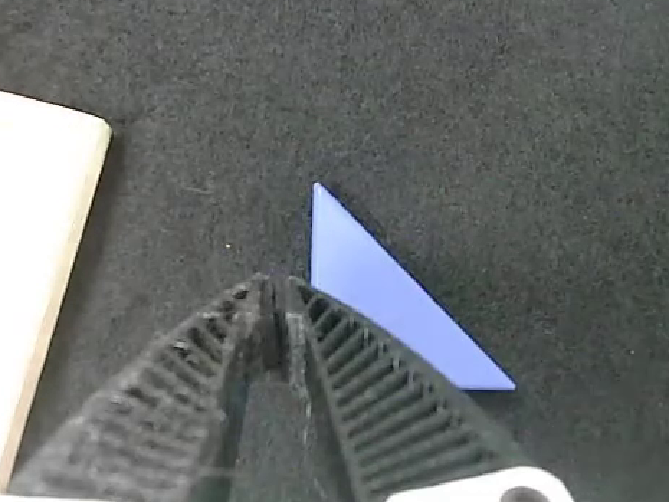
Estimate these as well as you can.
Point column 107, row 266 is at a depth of 156 mm.
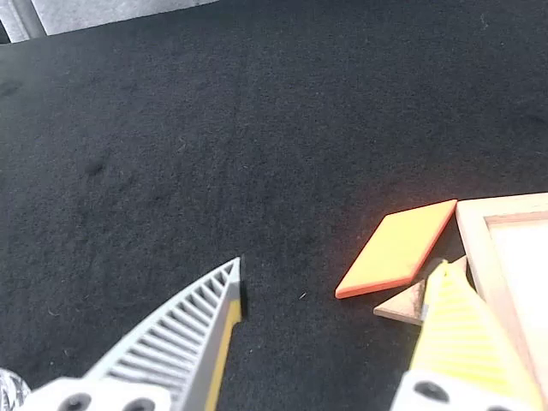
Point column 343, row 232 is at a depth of 198 mm.
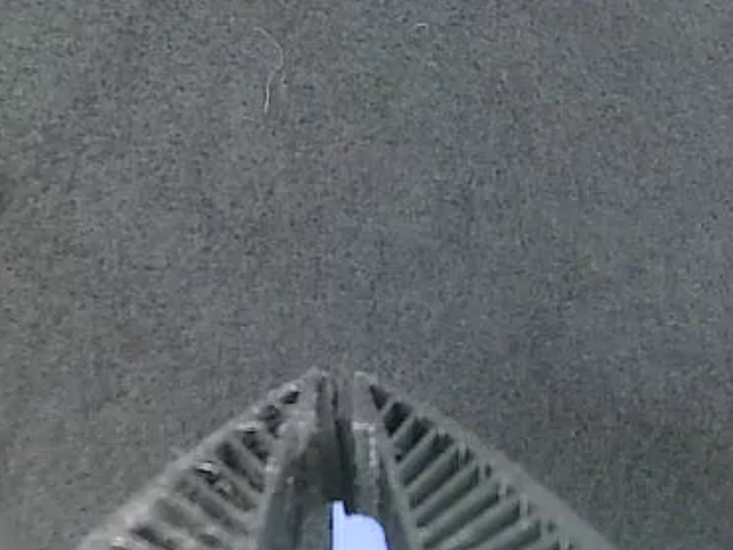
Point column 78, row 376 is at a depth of 177 mm.
